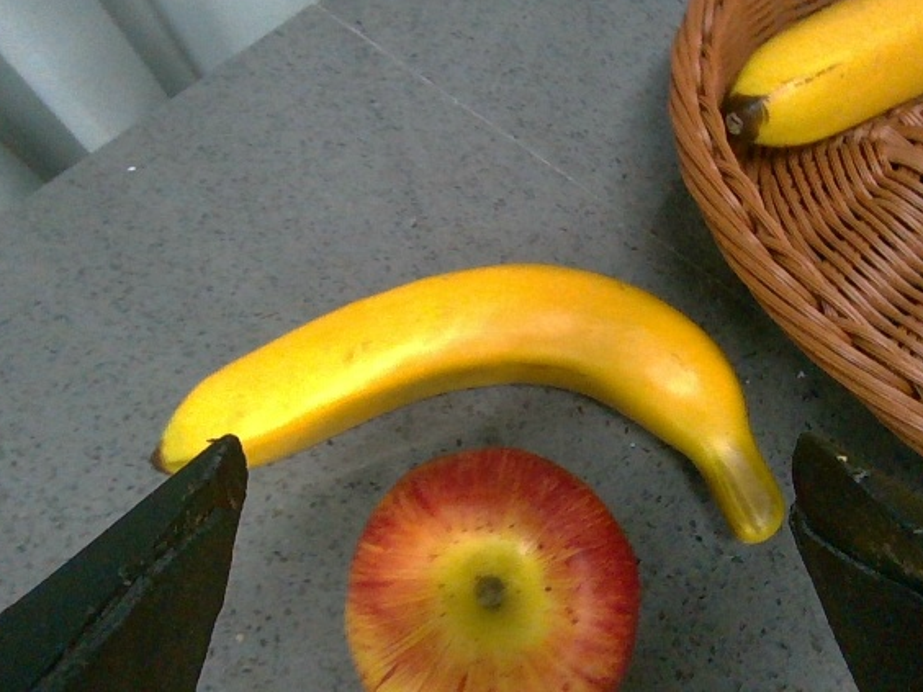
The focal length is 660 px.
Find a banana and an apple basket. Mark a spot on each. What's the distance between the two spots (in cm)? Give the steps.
Banana: pixel (891, 44), depth ≈ 21.1 cm
Apple basket: pixel (843, 229), depth ≈ 22.4 cm
Gap across the image ≈ 5.9 cm
Depth gap = 22.4 - 21.1 = 1.3 cm
Straight-line distance = sqrt(gap across the image^2 + depth gap^2) = sqrt(5.9^2 + 1.3^2) = 6.0 cm
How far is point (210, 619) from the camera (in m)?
0.088
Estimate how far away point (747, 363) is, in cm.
21.8
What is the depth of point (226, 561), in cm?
9.3
